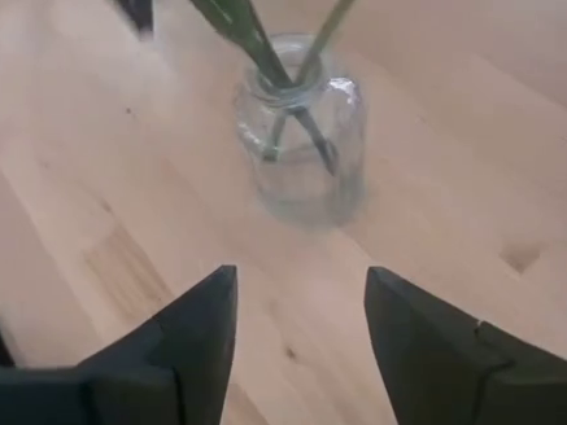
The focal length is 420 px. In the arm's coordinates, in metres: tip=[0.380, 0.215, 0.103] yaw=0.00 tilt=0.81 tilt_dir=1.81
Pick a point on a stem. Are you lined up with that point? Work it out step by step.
Stem: at (326, 29)
Going straight down, the gripper lands at: (335, 348)
Offset right in the picture ~ 0.008 m (measured in the arm's xy plane; from this camera angle, the point appears left of the landing spot)
Offset up in the picture ~ 0.212 m
Picture right, in the arm's axes = (cos(yaw), sin(yaw)) = (cos(0.00), sin(0.00)) = (1.000, 0.000)
Picture up, in the arm's axes = (-sin(yaw), cos(yaw)) = (0.000, 1.000)
Move = offset right * picture right + offset up * picture up = 0.008 * (1.000, 0.000) + 0.212 * (0.000, 1.000) = (0.008, 0.212) m
Target = tip + move = (0.380, 0.215) + (0.008, 0.212) = (0.388, 0.427) m
Distance to move = sqrt(0.008**2 + 0.212**2) = 0.212 m
Lined up (within 0.02 m)? 0.212 >= 0.02, so no
